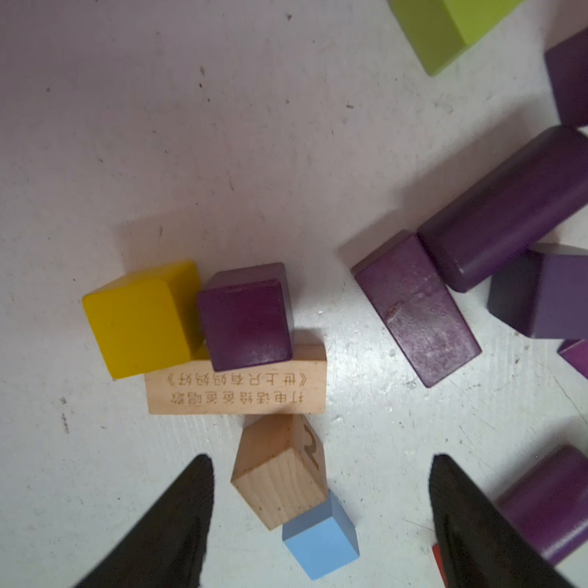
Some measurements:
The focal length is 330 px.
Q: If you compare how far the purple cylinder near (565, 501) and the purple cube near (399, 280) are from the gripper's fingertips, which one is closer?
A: The purple cube.
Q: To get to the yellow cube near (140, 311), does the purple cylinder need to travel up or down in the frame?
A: Up.
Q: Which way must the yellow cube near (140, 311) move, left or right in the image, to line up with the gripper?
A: Right.
